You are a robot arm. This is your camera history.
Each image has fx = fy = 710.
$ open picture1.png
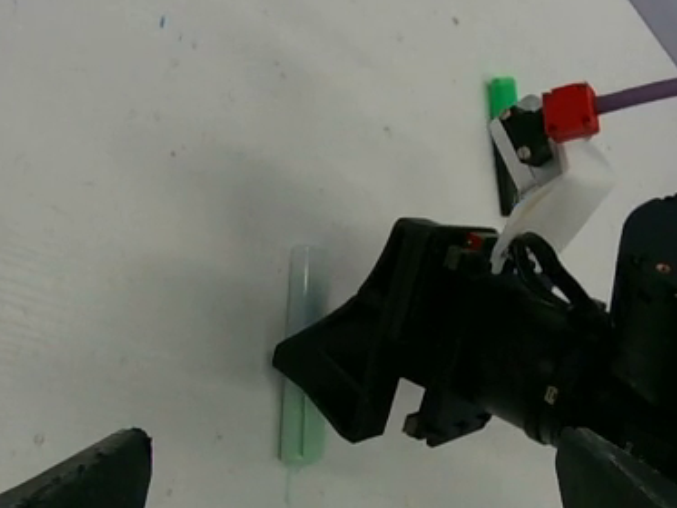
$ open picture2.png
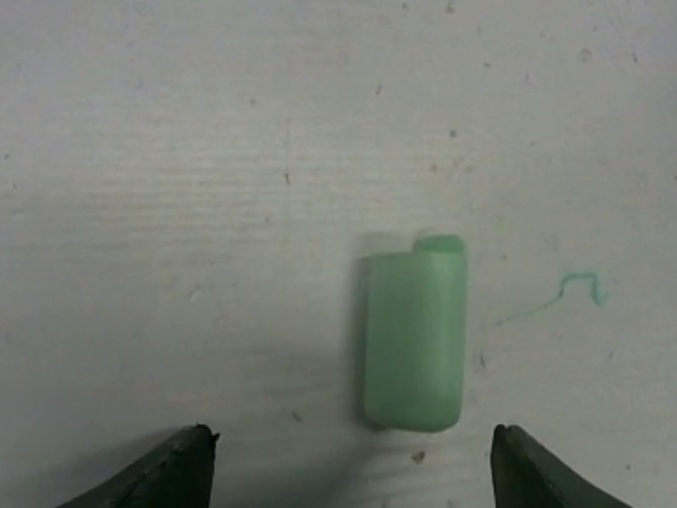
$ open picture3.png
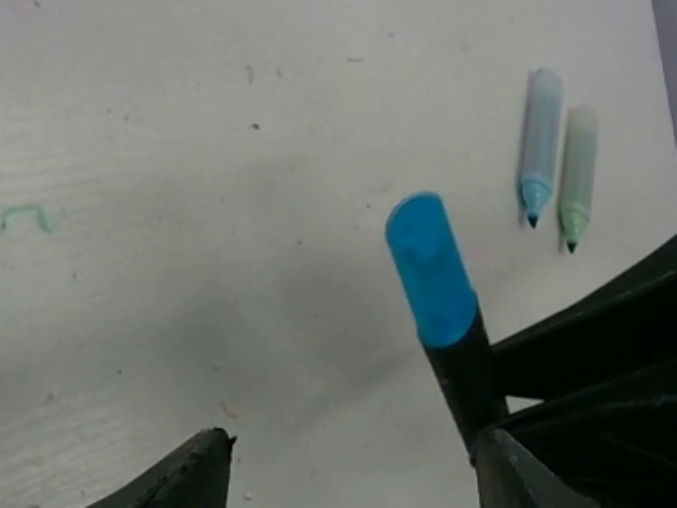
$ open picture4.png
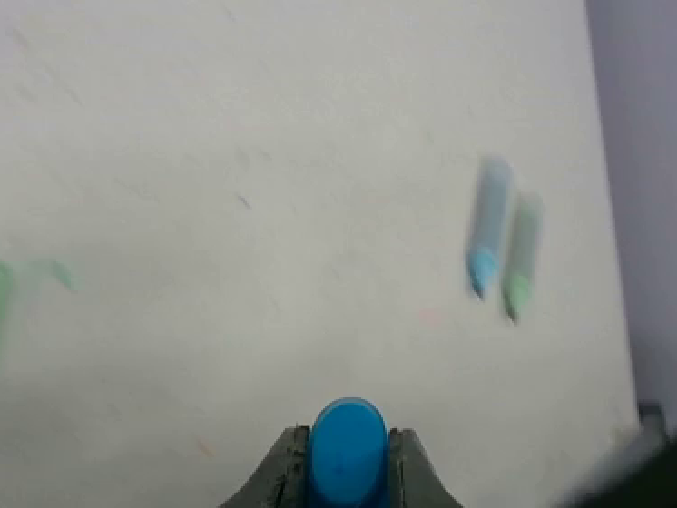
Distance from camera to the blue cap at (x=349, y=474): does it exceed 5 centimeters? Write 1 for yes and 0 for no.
1
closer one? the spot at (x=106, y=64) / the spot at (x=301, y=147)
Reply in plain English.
The spot at (x=106, y=64) is closest.
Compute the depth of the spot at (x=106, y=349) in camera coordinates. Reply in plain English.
Estimated at 26.9 centimeters.
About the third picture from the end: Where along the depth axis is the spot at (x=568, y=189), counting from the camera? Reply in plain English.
It's roughly 18.8 centimeters from the lens.
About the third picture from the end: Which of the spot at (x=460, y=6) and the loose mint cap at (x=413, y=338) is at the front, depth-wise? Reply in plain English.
Closer: the loose mint cap at (x=413, y=338)
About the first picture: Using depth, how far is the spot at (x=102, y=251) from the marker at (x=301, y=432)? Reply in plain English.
Straight line: 13.7 centimeters.
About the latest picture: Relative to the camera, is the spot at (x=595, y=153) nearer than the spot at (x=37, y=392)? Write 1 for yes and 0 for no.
0
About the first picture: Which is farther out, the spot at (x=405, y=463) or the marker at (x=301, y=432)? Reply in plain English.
The spot at (x=405, y=463), by depth.
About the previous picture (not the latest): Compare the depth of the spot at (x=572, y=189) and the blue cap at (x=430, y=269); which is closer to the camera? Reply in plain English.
That's the blue cap at (x=430, y=269).
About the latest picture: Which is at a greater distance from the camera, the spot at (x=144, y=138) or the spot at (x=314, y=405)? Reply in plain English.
The more distant is the spot at (x=314, y=405).
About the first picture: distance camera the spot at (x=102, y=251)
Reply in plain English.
Approximately 32.2 centimeters.
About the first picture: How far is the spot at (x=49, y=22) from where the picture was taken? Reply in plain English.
Depth: 32.2 centimeters.
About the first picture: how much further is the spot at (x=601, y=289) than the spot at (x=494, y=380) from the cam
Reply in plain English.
35.2 centimeters farther.
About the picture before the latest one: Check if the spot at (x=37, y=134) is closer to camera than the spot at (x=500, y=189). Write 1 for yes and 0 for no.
1
